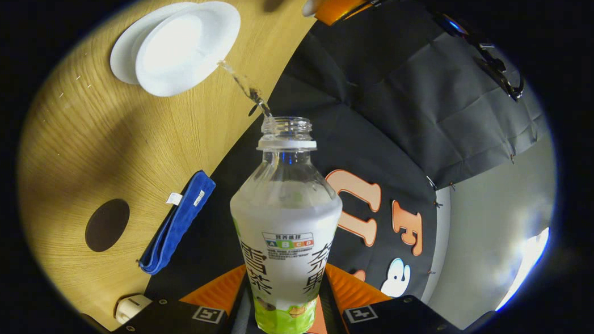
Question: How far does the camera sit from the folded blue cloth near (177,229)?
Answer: About 0.359 m.

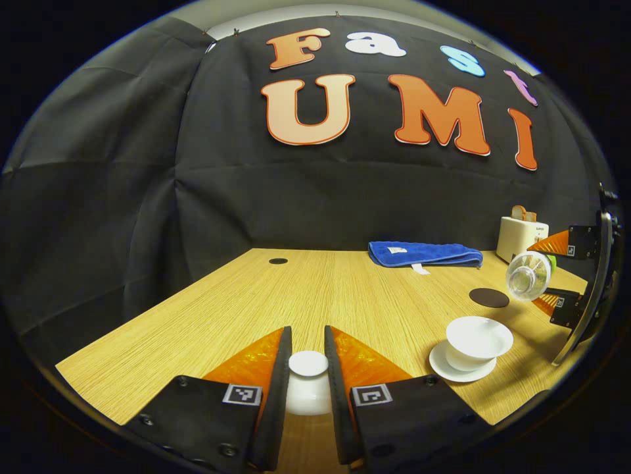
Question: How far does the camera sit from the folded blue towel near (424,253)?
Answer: About 0.582 m.

